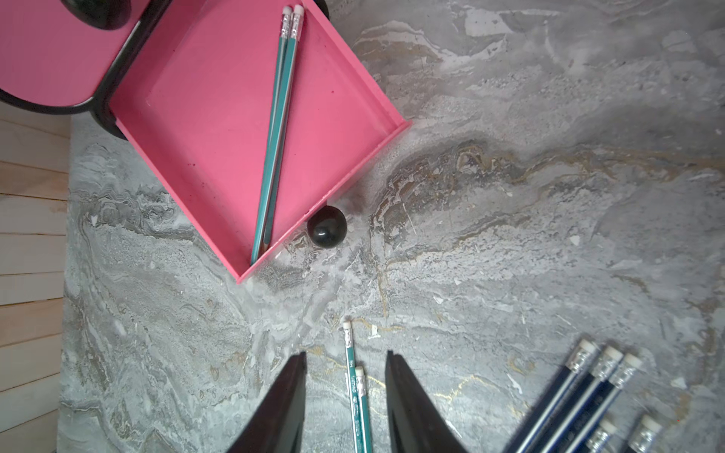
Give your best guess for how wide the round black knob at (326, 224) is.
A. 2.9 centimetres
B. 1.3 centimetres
A. 2.9 centimetres
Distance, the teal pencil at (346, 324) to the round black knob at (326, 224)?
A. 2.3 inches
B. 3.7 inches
B. 3.7 inches
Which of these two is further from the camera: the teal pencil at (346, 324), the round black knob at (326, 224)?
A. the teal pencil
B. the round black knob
A. the teal pencil
